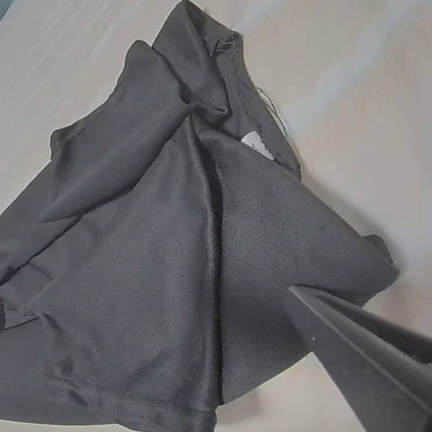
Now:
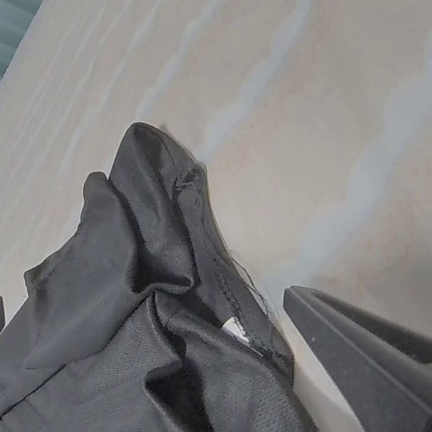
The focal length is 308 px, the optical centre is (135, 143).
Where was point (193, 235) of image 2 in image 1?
[227, 82]
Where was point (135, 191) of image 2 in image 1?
[178, 53]
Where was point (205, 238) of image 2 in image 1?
[238, 84]
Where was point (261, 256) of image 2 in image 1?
[285, 93]
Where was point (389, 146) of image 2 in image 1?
[389, 19]
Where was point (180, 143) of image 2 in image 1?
[219, 22]
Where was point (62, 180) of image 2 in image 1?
[91, 65]
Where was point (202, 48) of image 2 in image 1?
out of view
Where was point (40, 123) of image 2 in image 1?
[67, 25]
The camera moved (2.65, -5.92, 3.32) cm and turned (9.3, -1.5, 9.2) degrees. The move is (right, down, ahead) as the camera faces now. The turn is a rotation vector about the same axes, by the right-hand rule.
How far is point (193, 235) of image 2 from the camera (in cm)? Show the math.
Same point in image 1: (227, 82)
Lens distortion: small
With the camera's turn undone = (227, 82) rotated by (-9.3, 1.5, -9.2) degrees = (227, 118)
Parallax in y = 118 - 235 = -117 px
Pixels from centre = 118 - 143 = -25 px
Depth = (focal length * move down - pixels from centre * move ahead) / parallax = (308 * (-5.92) - (-25) * 3.32) / (-117) = (-1823.36 - (-83)) / (-117) = -1740.36 / (-117) = 14.9 cm
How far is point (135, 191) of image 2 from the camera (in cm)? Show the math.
Same point in image 1: (178, 53)
Lens distortion: small
With the camera's turn undone = (178, 53) rotated by (-9.3, 1.5, -9.2) degrees = (174, 99)
Parallax in y = 99 - 191 = -92 px
Pixels from centre = 99 - 143 = -44 px
Depth = (focal length * move down - pixels from centre * move ahead) / parallax = (308 * (-5.92) - (-44) * 3.32) / (-92) = (-1823.36 - (-146.08)) / (-92) = -1677.28 / (-92) = 18.2 cm
